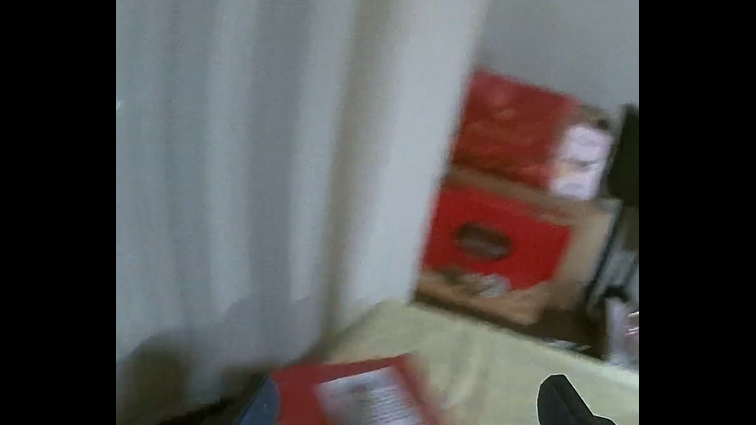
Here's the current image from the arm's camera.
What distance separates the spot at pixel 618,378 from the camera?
37.6 centimeters from the camera.
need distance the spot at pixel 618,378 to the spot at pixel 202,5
I'd say 57.7 centimeters.
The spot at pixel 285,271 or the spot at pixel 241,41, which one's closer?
the spot at pixel 241,41
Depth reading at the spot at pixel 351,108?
Looks like 39.9 centimeters.
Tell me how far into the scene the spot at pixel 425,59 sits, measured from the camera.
The spot at pixel 425,59 sits about 41.5 centimeters away.
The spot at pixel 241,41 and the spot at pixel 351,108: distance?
14.6 centimeters or so.
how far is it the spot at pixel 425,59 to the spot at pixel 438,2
7.1 centimeters or so.
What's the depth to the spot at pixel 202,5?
24.0 centimeters or so.
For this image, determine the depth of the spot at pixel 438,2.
Estimated at 38.9 centimeters.
